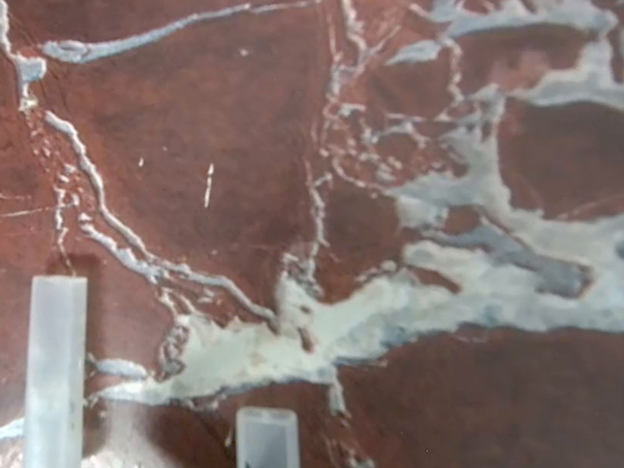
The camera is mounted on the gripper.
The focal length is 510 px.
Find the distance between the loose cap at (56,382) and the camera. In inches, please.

around 3.9 inches

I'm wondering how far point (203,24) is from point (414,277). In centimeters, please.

around 6.3 centimeters

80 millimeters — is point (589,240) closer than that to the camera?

no

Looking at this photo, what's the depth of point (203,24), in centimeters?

around 10.4 centimeters

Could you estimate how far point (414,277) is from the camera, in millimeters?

around 109 millimeters

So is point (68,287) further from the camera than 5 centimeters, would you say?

yes

